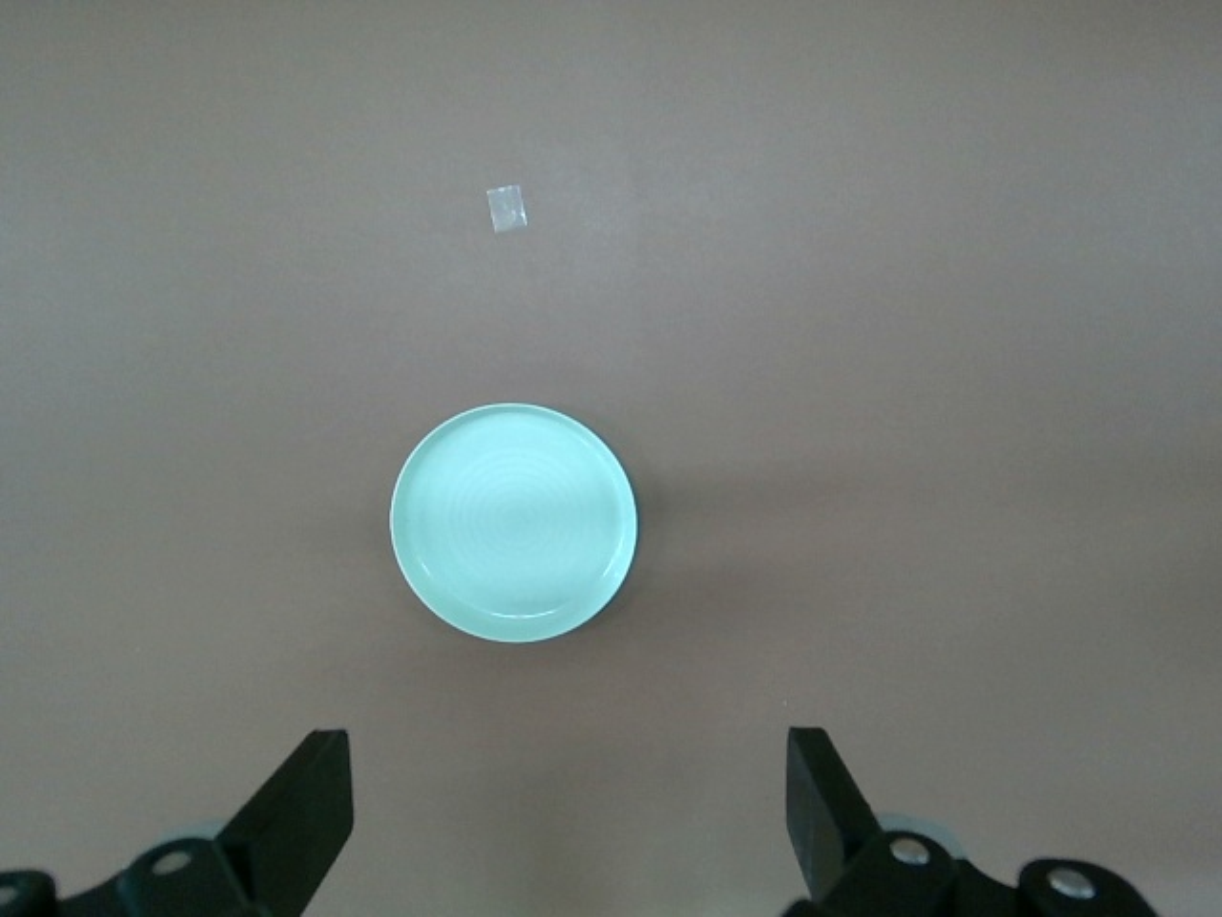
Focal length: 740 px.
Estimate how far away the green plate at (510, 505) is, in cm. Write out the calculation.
Real span: about 18.8 cm
Opposite edges: (390, 522), (636, 522)
Apparent span = 636 - 390 = 246 px
Distance from the camera = focal length * real span / apparent span = 740 * 18.8 / 246 = 56.6 cm
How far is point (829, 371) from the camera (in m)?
0.556
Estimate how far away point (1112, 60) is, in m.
0.517
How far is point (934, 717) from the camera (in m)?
0.613
